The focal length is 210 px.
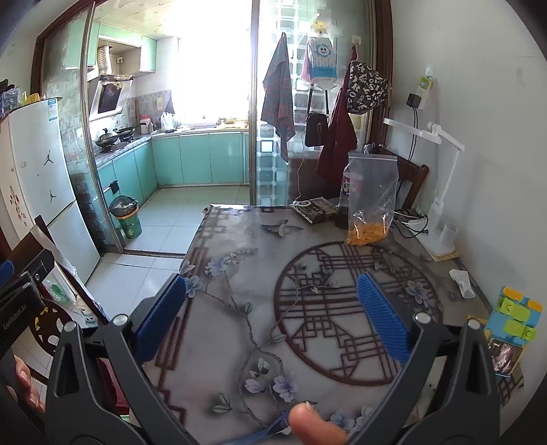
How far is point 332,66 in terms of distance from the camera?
82.4 cm

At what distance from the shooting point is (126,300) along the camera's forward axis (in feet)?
3.710

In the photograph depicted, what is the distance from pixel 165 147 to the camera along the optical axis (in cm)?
241.8

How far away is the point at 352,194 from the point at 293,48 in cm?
88.8

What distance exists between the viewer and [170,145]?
241.2cm

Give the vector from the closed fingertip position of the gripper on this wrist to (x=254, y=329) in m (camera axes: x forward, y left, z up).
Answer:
(0.235, 0.035, -0.186)

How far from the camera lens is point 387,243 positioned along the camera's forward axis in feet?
1.969

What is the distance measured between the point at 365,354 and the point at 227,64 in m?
3.152

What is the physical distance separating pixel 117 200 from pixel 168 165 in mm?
1055

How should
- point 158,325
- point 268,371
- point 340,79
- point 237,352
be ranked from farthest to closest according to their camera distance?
point 340,79 → point 237,352 → point 268,371 → point 158,325

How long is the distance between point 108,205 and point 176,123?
5.231 feet

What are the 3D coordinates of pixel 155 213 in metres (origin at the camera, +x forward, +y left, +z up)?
(2.118, 1.323, 0.015)

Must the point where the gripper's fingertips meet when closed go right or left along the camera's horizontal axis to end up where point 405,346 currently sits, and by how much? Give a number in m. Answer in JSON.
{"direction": "right", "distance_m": 0.052}

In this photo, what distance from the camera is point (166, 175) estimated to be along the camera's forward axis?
262.4 centimetres

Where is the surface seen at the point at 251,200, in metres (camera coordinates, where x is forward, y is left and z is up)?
(1.317, 0.133, 0.088)

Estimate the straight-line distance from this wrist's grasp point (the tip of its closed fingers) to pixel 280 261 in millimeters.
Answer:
417

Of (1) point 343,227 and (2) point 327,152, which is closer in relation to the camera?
(1) point 343,227

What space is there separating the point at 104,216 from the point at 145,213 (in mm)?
763

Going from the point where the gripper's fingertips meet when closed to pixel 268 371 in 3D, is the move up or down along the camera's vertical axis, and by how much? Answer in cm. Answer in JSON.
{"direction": "down", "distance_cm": 23.3}

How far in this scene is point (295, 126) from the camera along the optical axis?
1095 mm

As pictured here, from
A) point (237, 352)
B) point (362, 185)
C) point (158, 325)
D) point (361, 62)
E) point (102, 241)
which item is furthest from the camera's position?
point (102, 241)

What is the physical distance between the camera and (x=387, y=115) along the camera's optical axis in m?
0.959

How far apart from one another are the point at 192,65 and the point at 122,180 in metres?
1.863

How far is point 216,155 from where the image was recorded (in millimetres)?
2533

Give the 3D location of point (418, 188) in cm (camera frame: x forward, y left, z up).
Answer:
(74.8, -63.4, 11.4)

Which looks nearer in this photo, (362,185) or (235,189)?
(362,185)
